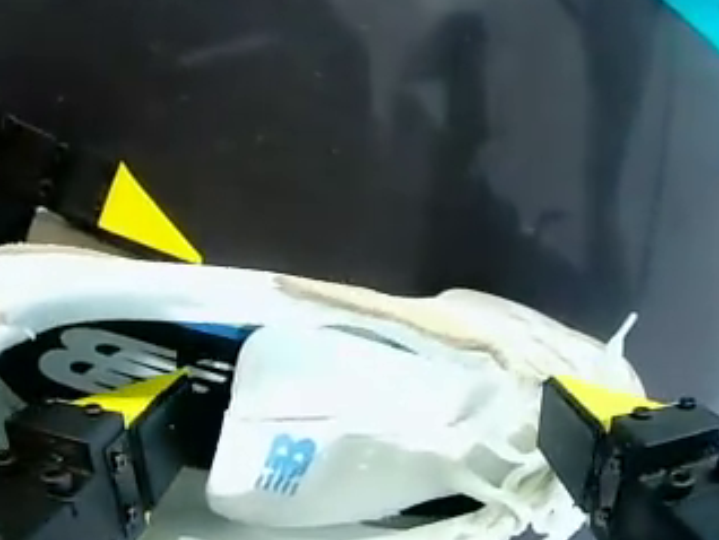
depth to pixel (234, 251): 17.7 cm
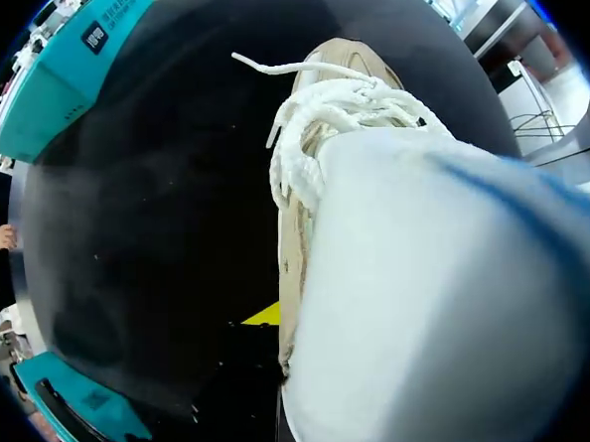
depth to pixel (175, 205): 15.5 cm
